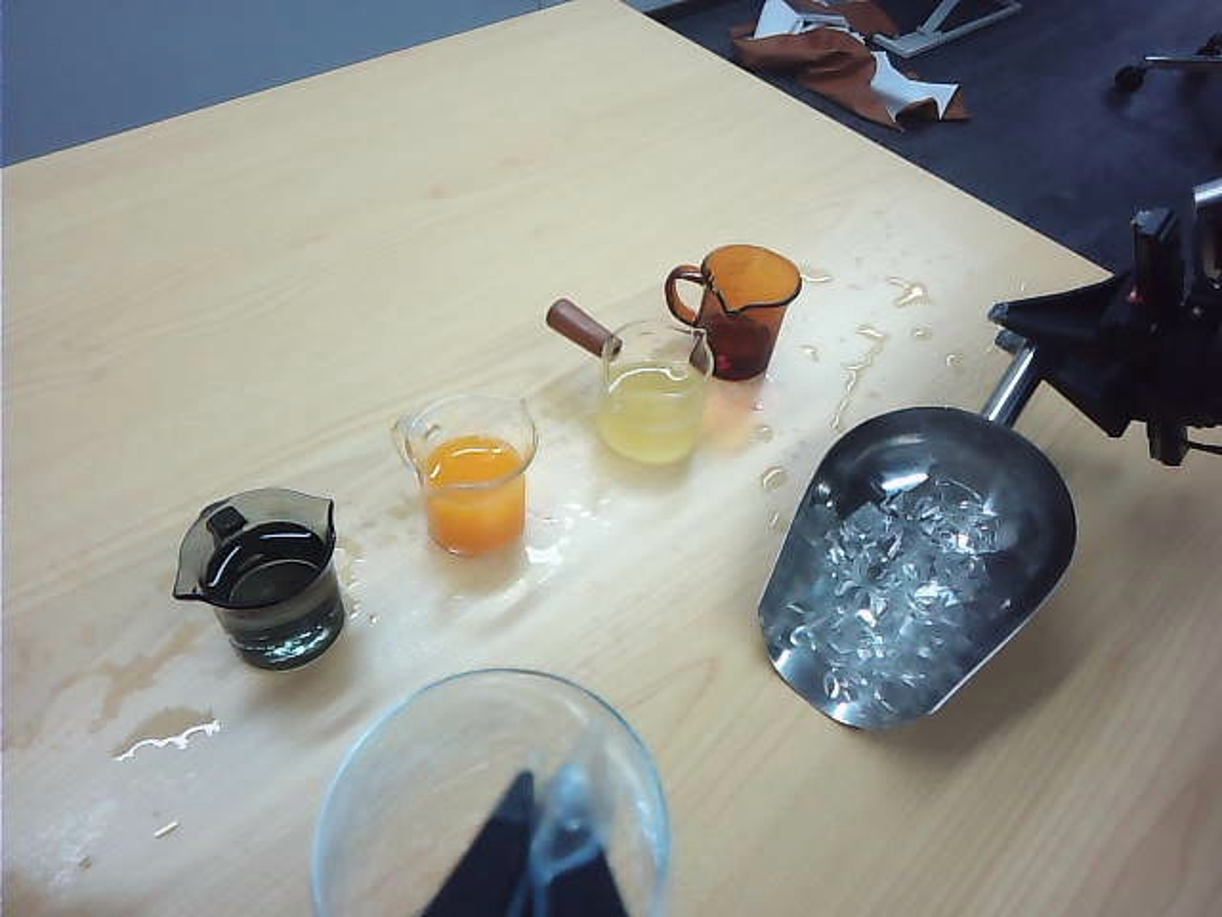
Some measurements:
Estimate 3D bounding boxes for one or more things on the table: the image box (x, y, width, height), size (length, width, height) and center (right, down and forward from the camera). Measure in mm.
- gray glass pitcher: [174, 489, 172, 180]; [56, 55, 60]; [-146, 54, 379] mm
- orange juice glass pitcher: [391, 394, 146, 162]; [82, 71, 50]; [-69, 2, 439] mm

